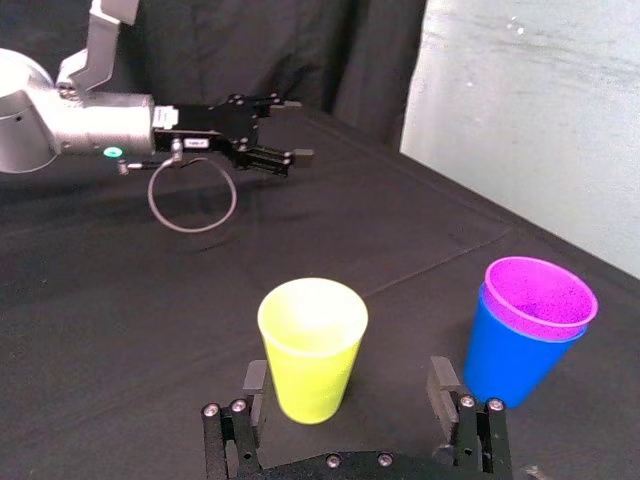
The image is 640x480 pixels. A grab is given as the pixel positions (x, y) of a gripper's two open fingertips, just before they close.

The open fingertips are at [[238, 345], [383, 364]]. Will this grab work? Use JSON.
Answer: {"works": true}

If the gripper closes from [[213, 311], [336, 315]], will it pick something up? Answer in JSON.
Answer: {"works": false, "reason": "finger_hits_object"}

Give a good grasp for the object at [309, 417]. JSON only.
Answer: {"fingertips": [[244, 344], [380, 350]]}

